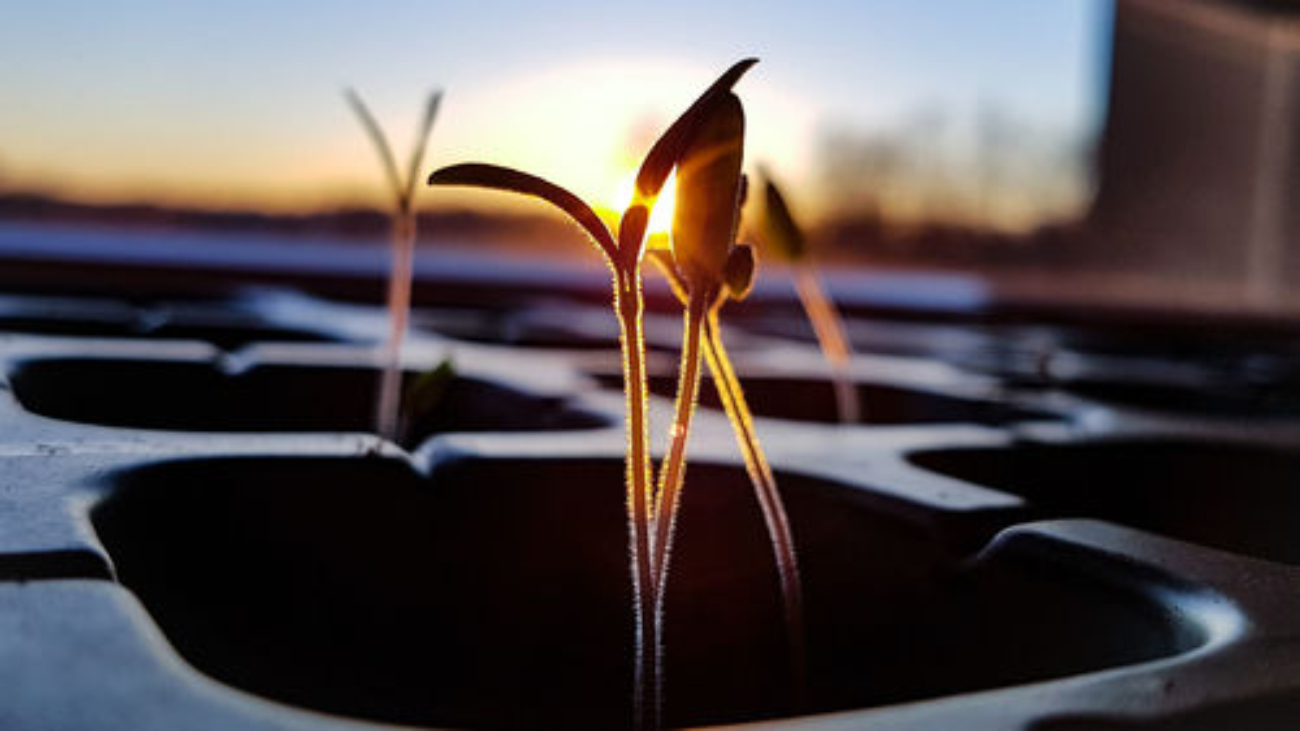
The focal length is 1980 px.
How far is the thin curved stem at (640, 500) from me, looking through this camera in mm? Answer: 164 millimetres
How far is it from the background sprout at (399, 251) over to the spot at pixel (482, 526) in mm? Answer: 53 millimetres
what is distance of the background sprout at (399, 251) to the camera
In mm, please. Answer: 264 millimetres
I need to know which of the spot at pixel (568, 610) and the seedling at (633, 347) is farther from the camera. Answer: The spot at pixel (568, 610)
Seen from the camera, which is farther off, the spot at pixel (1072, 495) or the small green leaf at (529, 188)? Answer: The spot at pixel (1072, 495)
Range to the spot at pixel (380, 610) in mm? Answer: 218 millimetres
